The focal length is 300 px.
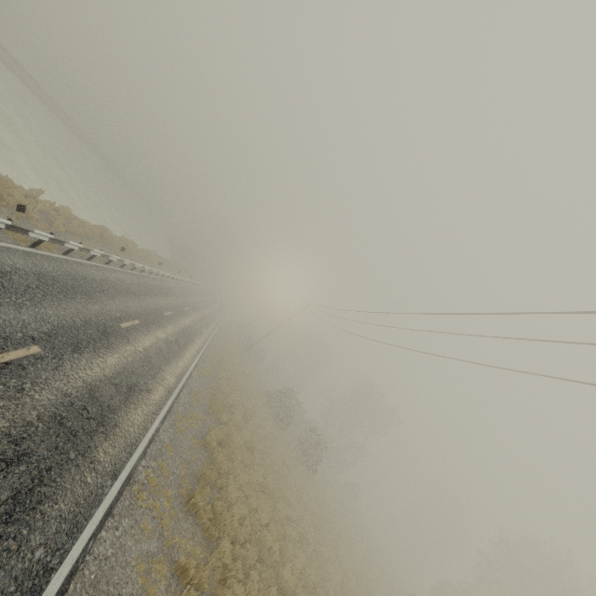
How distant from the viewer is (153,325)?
1600 centimetres

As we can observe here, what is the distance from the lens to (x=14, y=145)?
61.4 ft

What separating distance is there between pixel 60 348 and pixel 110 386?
68.7 inches

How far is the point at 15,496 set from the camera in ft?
15.3

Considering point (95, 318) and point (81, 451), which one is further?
point (95, 318)

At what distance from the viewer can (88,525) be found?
547 cm

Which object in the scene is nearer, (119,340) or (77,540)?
(77,540)

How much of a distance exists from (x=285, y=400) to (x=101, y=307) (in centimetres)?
2352

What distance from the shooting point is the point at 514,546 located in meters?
30.7

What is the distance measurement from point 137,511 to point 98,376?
3766 millimetres

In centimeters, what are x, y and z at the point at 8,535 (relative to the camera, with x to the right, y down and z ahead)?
(-414, 341, 427)

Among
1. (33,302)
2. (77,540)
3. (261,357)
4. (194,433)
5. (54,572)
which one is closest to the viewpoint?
(54,572)

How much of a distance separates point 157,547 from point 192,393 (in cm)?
878

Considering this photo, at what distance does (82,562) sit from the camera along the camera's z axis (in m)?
5.07

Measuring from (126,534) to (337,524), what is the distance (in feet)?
72.9

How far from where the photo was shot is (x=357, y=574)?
1903 centimetres

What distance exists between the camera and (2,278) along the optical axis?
25.7 feet

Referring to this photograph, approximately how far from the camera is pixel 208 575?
7.08m

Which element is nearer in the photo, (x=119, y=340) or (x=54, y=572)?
(x=54, y=572)

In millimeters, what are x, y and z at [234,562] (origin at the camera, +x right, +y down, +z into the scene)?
(-1883, 7821, 8797)

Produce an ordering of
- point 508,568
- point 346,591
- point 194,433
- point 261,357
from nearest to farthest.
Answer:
point 194,433
point 346,591
point 508,568
point 261,357
